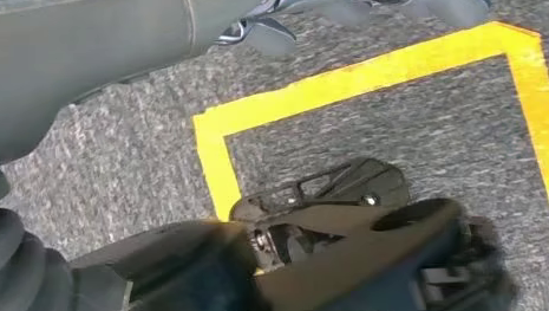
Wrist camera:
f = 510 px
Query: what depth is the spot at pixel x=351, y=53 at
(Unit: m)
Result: 0.504m
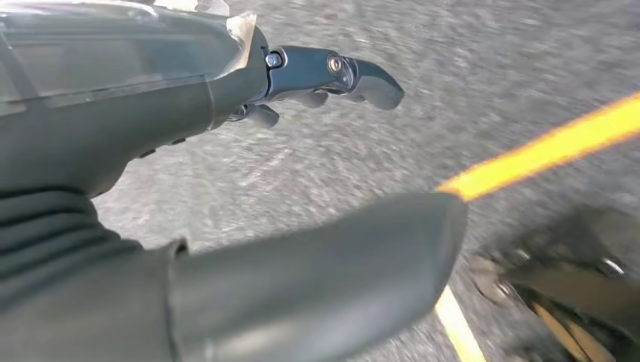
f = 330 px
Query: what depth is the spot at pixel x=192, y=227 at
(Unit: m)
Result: 0.759m
